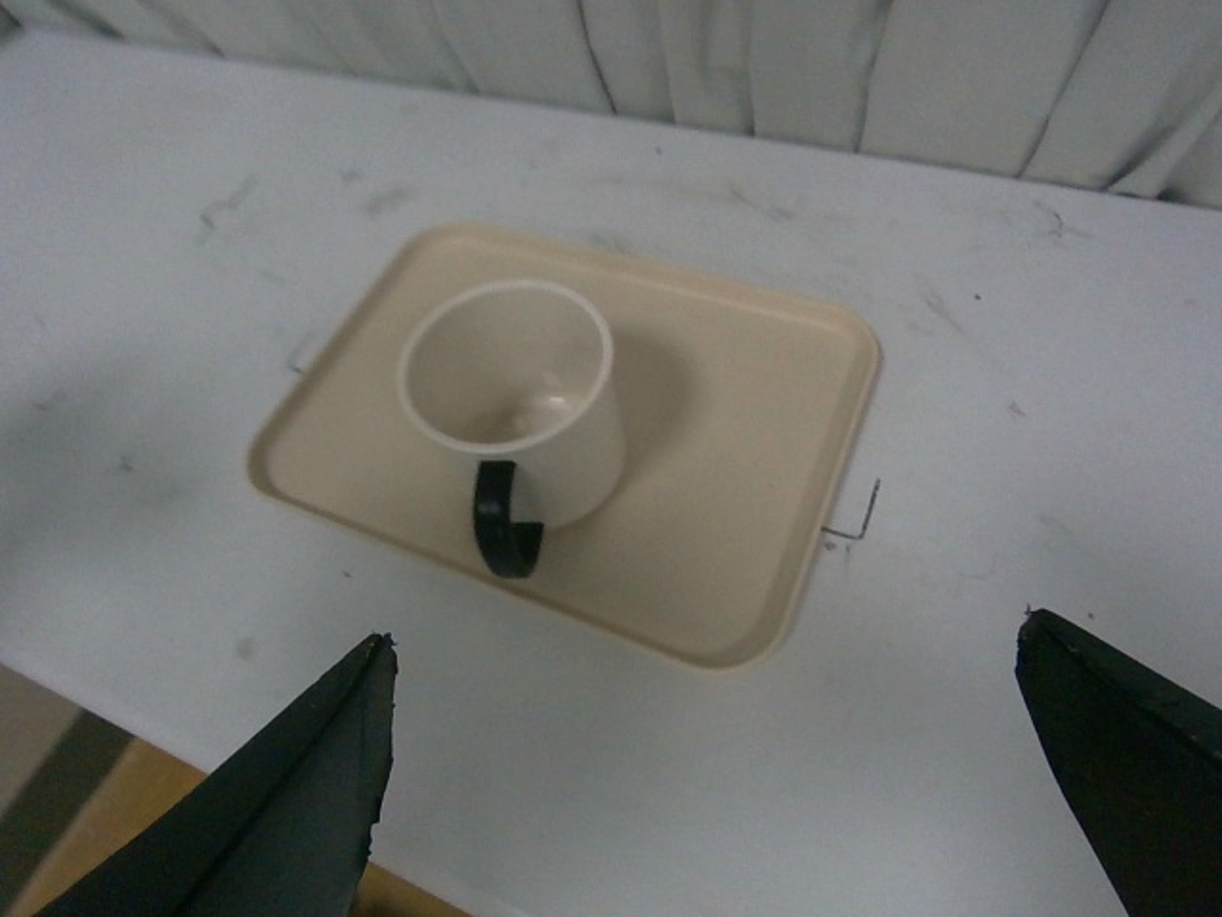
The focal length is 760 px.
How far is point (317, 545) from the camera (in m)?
0.401
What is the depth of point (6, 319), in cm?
54.2
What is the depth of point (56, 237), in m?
0.587
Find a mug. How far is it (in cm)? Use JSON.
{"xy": [503, 381], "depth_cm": 41.1}
